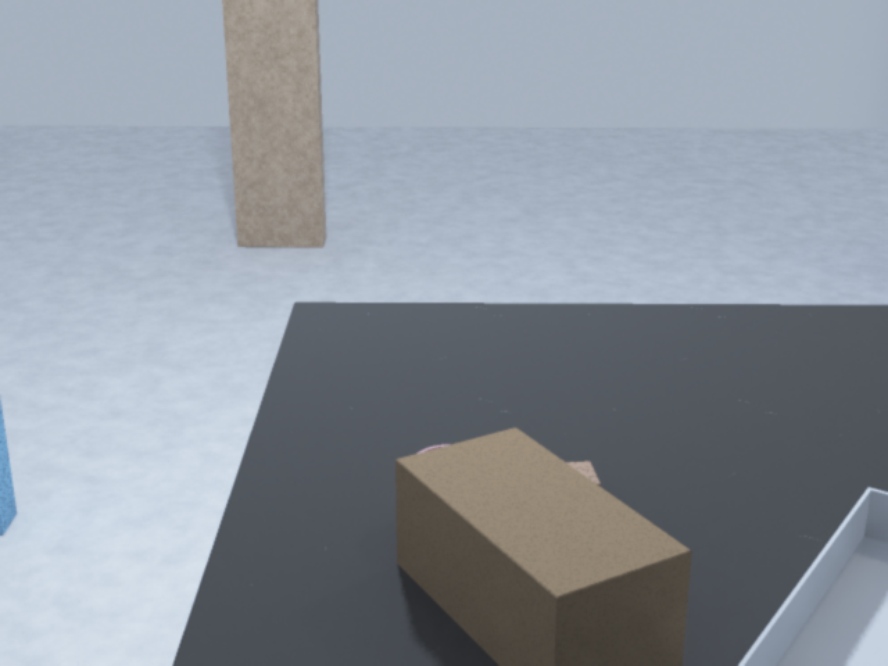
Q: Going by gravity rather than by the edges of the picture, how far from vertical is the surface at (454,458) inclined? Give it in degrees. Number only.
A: 90
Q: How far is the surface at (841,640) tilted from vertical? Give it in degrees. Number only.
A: 90
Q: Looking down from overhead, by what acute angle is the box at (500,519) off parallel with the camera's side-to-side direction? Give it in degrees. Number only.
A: 60
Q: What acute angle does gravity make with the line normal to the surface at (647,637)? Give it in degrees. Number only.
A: 90
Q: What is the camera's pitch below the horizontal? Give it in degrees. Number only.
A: 22
